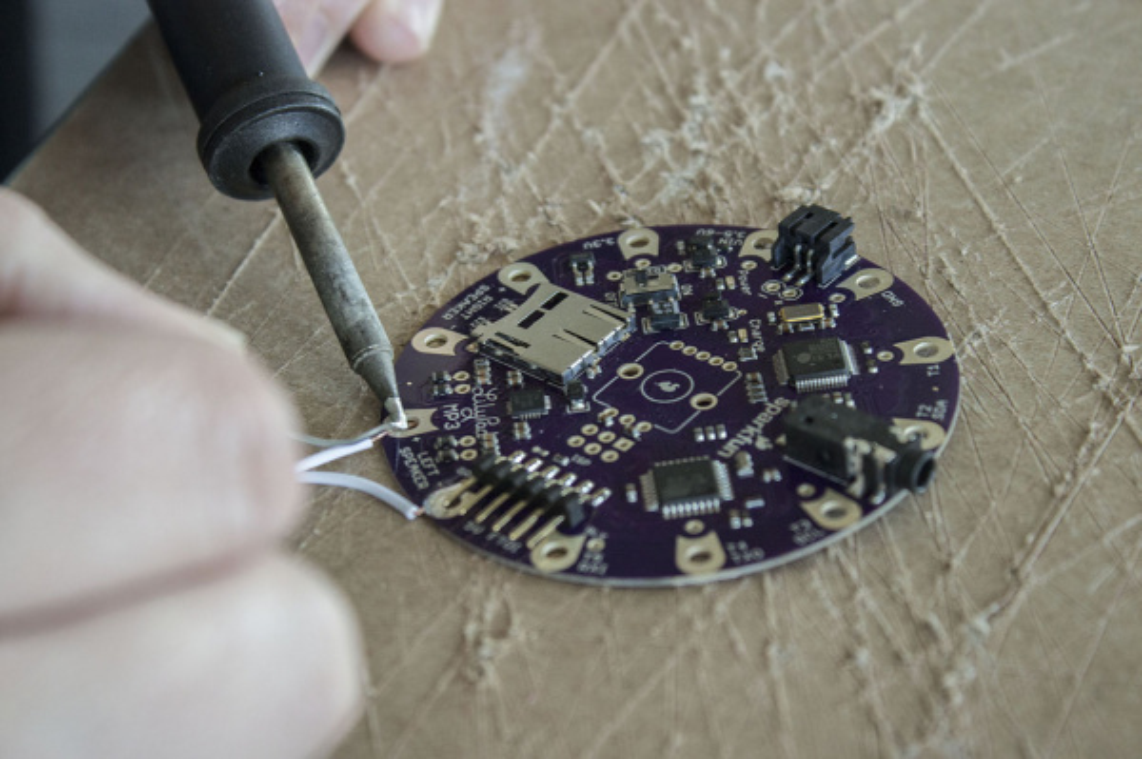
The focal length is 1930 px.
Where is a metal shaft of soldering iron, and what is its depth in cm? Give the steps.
Location: (334, 272)
Opposite edges: (275, 145), (402, 425)
Size in the image = √((402 − 275)² + (425 − 145)²) = 307 px
Real size ≈ 3.4 cm
Distance = focal length × real size ÷ size in the image = 1930 × 3.4 ÷ 307 = 21.4 cm
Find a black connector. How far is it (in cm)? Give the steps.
Location: (855, 449)
Opposite edges: (787, 421), (931, 480)
Size in the image = √((931 − 787)² + (480 − 421)²) = 156 px
Real size ≈ 1.6 cm
Distance = focal length × real size ÷ size in the image = 1930 × 1.6 ÷ 156 = 19.8 cm
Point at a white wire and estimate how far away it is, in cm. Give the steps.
Location: (364, 487)
Opposite edges: (299, 472), (423, 510)
Size in the image = √((423 − 299)² + (510 − 472)²) = 130 px
Real size ≈ 1.3 cm
Distance = focal length × real size ÷ size in the image = 1930 × 1.3 ÷ 130 = 19.3 cm
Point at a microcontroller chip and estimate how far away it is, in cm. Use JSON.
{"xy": [686, 487], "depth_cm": 19.3}
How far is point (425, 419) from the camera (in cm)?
20.7
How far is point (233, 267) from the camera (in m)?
0.240
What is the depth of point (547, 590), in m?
0.190
